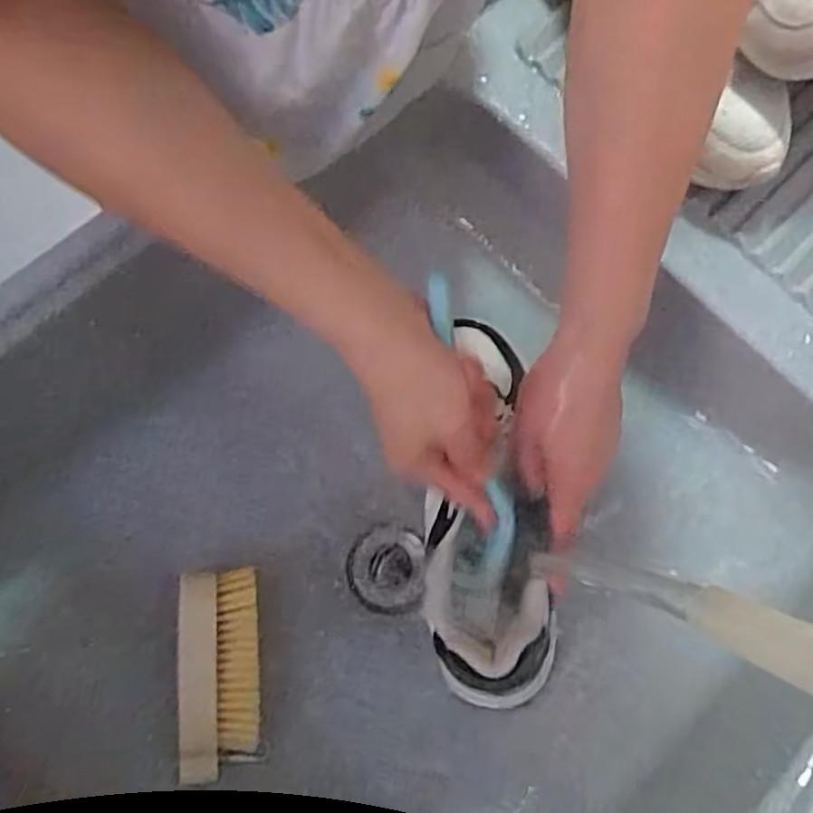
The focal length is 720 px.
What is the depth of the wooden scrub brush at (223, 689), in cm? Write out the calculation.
Edge pixels: (209, 571), (214, 782)
True span across the view ≈ 14.7 cm
Span in the image = √((214 − 209)² + (782 − 571)²) = 211 px
Distance from the camera = focal length × true span ÷ span in the image = 720 × 14.7 ÷ 211 = 50.2 cm
